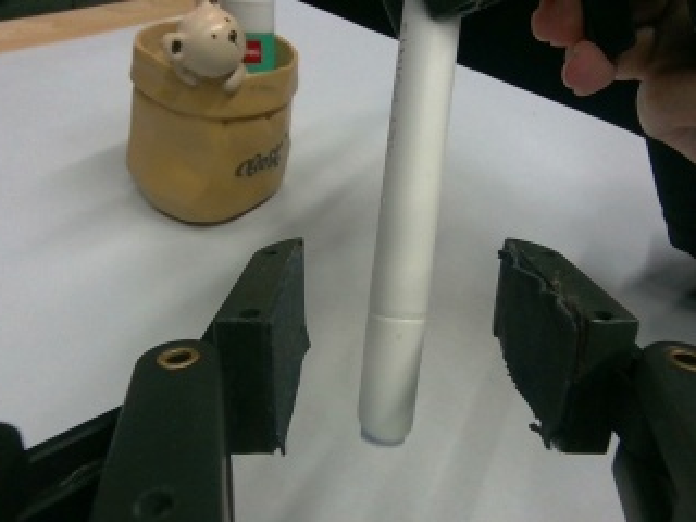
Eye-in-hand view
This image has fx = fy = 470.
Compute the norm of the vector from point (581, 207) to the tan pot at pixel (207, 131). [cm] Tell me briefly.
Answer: Close to 26.0 centimetres.
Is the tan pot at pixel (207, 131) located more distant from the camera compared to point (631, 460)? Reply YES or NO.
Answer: YES.
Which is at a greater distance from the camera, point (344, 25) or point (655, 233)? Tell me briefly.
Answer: Point (344, 25) lies farther out.
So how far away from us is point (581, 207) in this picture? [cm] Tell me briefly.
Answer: About 33.1 centimetres.
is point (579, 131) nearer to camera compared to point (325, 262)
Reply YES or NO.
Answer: NO.
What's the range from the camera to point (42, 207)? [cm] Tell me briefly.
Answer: About 23.2 centimetres from the camera.
